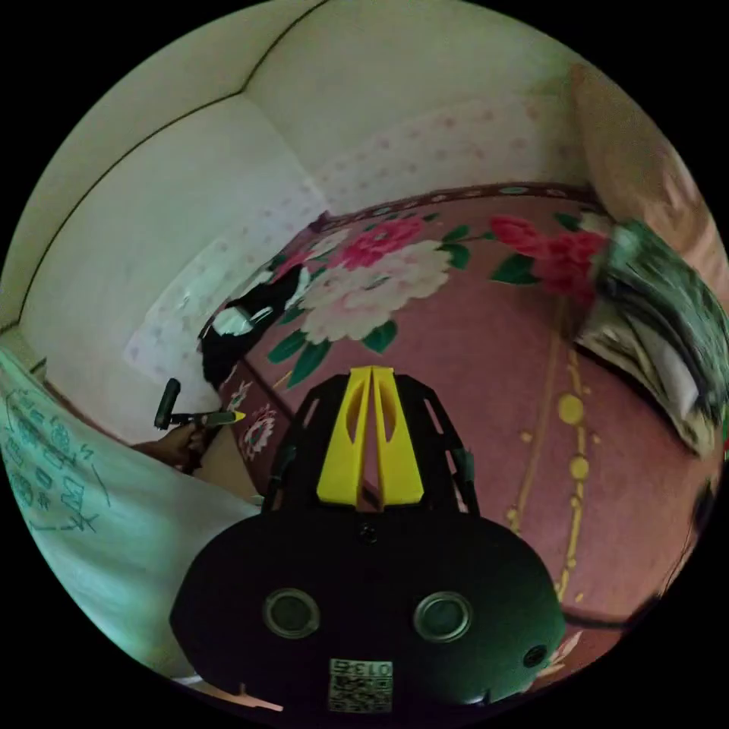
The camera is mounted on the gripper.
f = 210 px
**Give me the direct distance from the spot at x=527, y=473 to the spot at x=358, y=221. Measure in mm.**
2056 mm

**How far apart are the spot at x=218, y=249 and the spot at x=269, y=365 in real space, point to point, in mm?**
1598 mm

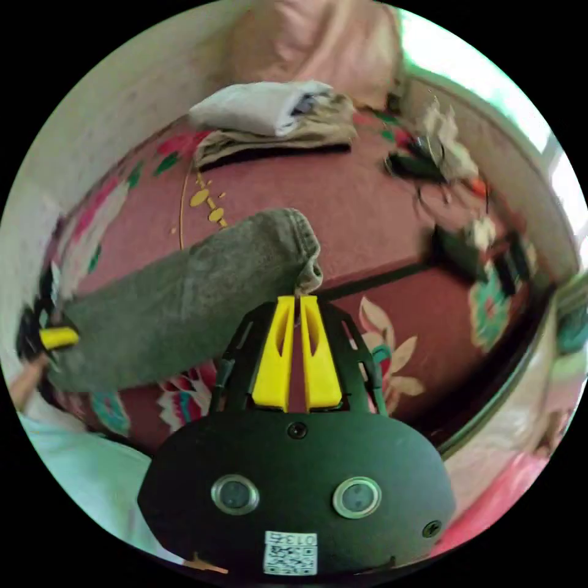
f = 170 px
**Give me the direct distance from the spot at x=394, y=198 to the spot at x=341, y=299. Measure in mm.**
343 mm

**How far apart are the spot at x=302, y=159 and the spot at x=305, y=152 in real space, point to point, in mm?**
49 mm

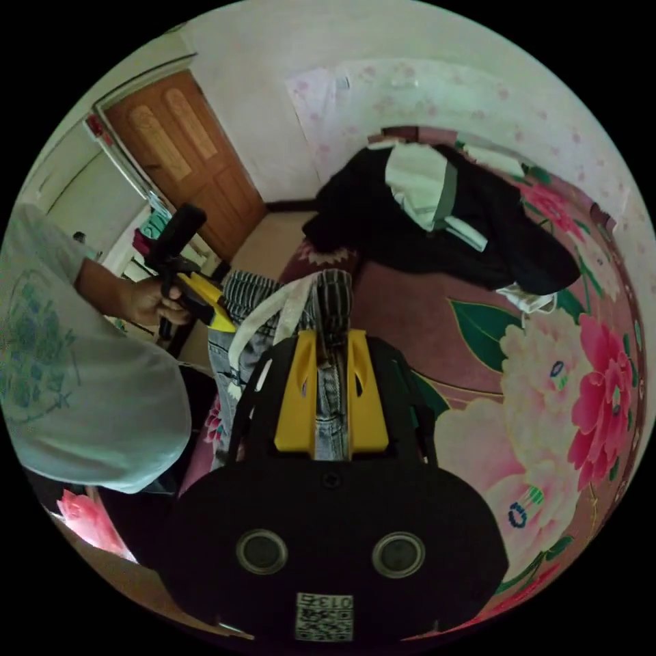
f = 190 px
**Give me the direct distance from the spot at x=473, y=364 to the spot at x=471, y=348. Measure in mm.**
33 mm

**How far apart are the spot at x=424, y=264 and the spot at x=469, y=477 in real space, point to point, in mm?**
454 mm

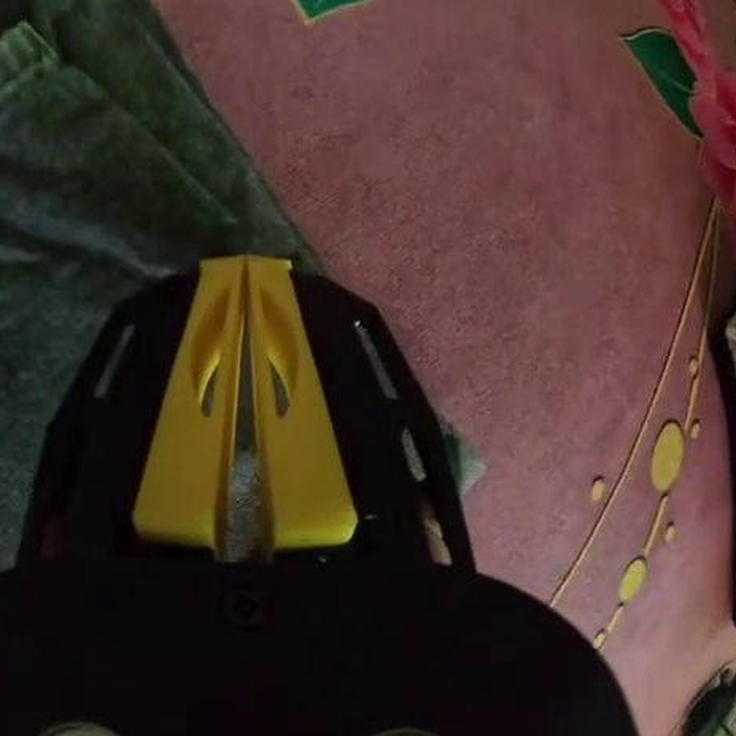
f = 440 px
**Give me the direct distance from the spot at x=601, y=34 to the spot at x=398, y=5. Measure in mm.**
300 mm

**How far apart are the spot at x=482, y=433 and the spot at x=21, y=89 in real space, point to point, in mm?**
352 mm

